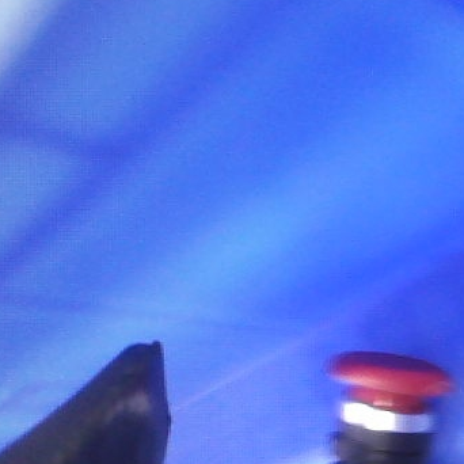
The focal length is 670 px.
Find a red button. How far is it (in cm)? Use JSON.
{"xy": [390, 381], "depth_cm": 20.5}
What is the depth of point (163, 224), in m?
0.170
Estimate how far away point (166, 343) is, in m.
0.242
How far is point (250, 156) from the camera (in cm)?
15.2
